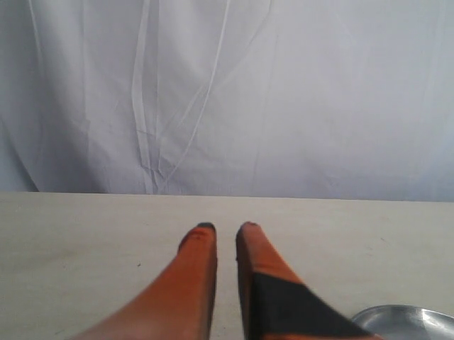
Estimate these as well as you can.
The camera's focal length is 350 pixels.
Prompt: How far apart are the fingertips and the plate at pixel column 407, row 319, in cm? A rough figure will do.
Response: About 32 cm straight-line.

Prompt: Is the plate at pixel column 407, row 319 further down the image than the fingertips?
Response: Yes.

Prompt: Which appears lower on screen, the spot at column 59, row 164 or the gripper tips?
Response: The gripper tips are lower in the image.

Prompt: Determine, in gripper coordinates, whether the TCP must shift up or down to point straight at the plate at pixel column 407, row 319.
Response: The gripper should go down.

